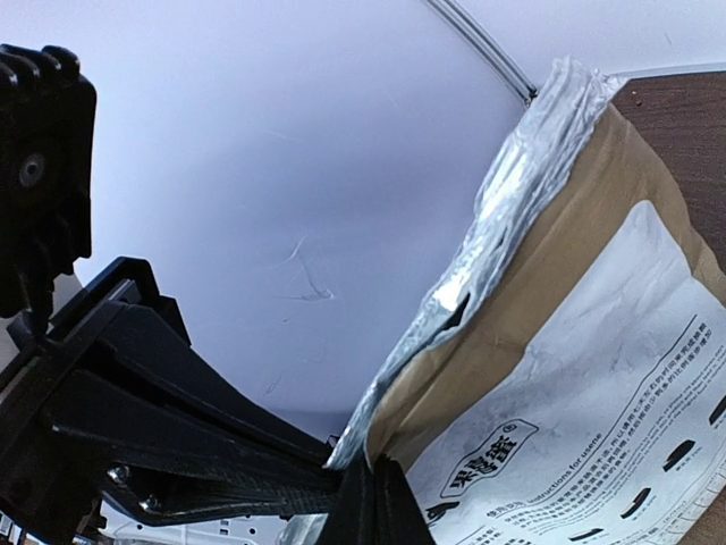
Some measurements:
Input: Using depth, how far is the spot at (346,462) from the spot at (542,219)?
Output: 84 millimetres or so.
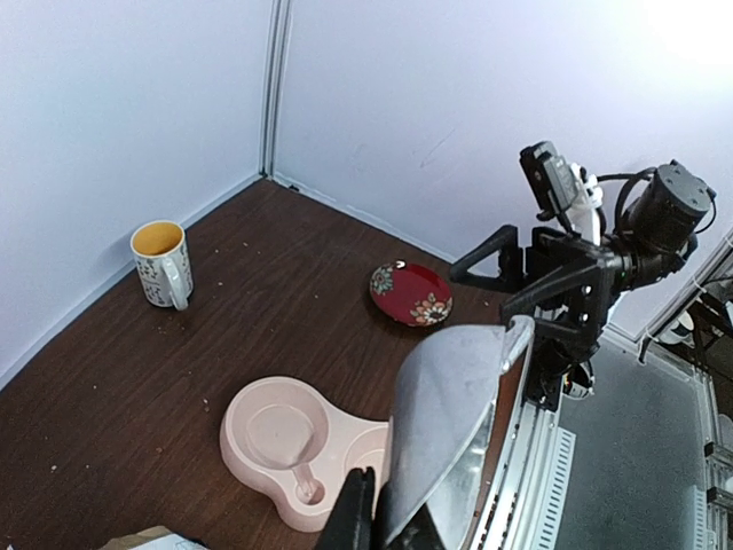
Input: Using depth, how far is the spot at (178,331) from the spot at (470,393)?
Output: 571 millimetres or so.
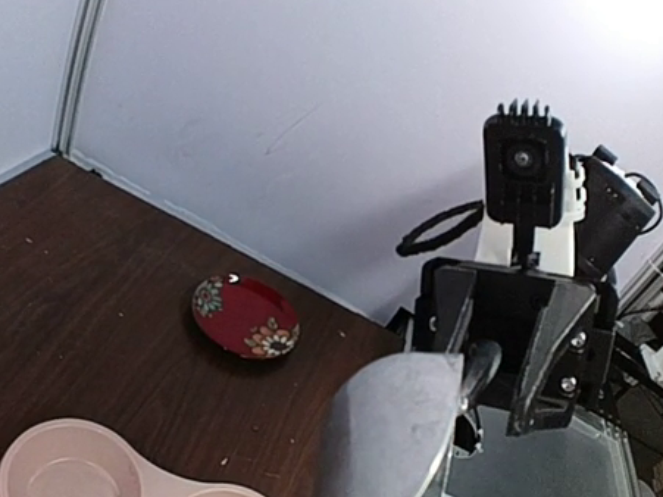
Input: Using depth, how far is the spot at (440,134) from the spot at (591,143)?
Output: 232 millimetres or so.
